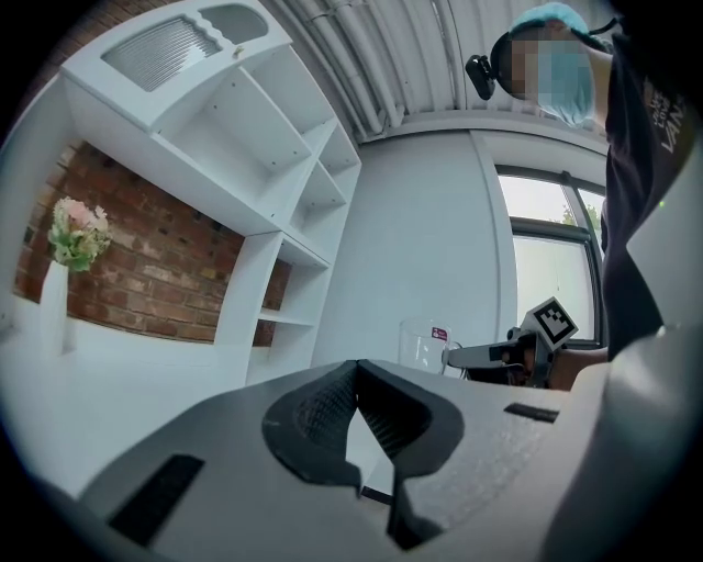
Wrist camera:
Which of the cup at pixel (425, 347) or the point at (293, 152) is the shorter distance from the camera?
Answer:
the cup at pixel (425, 347)
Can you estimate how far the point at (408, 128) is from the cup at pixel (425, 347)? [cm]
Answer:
188.0 centimetres
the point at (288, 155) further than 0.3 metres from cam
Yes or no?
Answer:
yes
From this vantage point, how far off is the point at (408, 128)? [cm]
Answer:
121.0 centimetres
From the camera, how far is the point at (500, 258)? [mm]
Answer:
705 millimetres
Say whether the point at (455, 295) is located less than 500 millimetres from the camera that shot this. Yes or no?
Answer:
no
